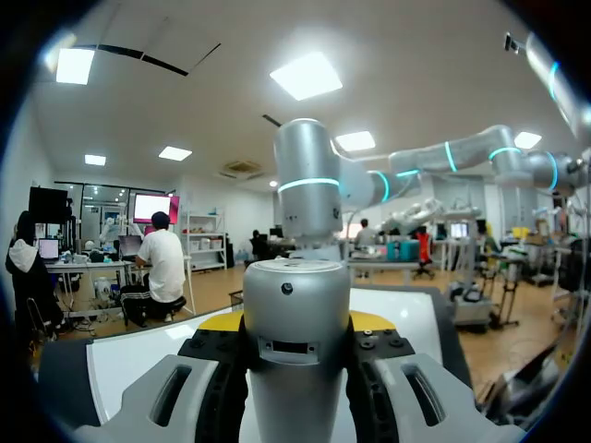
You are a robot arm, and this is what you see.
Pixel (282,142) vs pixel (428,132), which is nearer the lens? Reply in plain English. Of pixel (282,142) and pixel (428,132), the camera is closer to pixel (282,142).
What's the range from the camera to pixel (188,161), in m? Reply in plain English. Pixel (188,161) has a depth from the camera of 3.73 m.
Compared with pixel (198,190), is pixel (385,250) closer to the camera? yes
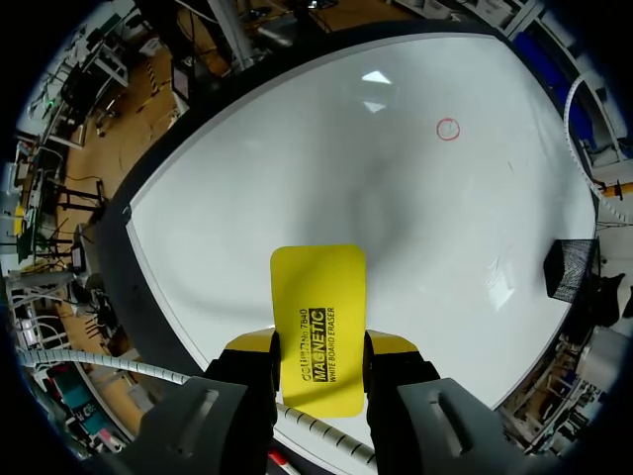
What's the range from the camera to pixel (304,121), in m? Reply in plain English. Pixel (304,121) has a depth from the camera of 0.18 m.
